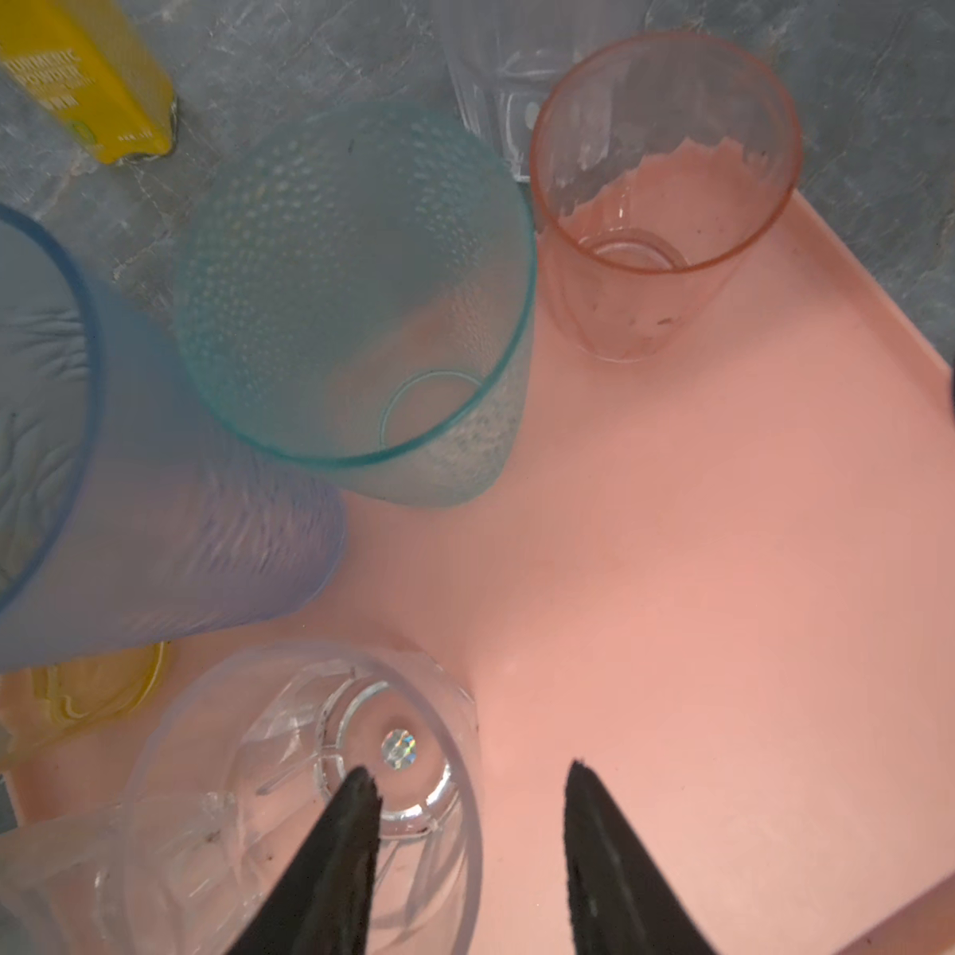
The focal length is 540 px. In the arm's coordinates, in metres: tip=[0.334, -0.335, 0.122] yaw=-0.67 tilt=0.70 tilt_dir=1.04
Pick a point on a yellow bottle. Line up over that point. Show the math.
Yellow bottle: at (78, 73)
Spot straight below the gripper: (502, 699)
Error right in the image ≈ -0.173 m
Error up in the image ≈ 0.238 m
Image right, in the arm's axes = (cos(yaw), sin(yaw)) = (cos(-0.67), sin(-0.67)) = (0.784, -0.621)
Image up, in the arm's axes = (-sin(yaw), cos(yaw)) = (0.621, 0.784)
Move = error right × image right + error up × image up = -0.173 × (0.784, -0.621) + 0.238 × (0.621, 0.784) = (0.012, 0.294) m
Target = tip + move = (0.334, -0.335) + (0.012, 0.294) = (0.346, -0.041) m
Distance to move = √(0.012² + 0.294²) = 0.294 m
Lined up already (within 0.02 m)? 0.294 ≥ 0.02, so no
